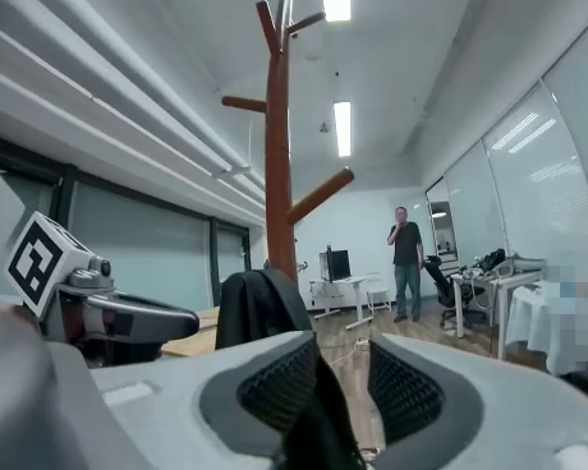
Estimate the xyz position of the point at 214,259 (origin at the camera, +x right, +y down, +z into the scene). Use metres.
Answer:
(-1.113, 0.335, 2.669)

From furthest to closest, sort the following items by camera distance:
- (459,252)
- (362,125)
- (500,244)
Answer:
(362,125), (459,252), (500,244)

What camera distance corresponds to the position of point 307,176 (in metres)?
4.54

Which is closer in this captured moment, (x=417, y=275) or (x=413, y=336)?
(x=413, y=336)

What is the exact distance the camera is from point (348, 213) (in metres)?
4.20

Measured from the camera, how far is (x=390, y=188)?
13.172 ft

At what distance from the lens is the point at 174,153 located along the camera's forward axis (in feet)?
5.34

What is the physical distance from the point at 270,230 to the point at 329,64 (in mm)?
2851

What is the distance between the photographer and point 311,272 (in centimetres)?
424.4

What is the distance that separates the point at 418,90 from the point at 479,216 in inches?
85.88

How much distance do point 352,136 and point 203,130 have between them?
3.10 metres

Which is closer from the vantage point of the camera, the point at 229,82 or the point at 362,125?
the point at 229,82

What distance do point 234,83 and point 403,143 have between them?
11.477ft

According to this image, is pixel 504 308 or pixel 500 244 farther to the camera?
pixel 500 244

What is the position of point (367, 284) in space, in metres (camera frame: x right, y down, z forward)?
(1.569, 1.080, 3.887)

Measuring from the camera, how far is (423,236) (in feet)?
12.00

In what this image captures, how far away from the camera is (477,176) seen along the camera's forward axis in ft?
6.12

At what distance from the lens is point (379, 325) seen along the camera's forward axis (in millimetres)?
2755

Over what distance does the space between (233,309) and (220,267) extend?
9.806ft

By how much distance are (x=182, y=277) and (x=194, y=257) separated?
321 mm

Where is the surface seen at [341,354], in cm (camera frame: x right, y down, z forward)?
(52.6, 145.2, 204.5)

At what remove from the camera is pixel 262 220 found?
3.44 m

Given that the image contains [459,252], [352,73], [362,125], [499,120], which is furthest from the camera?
[362,125]
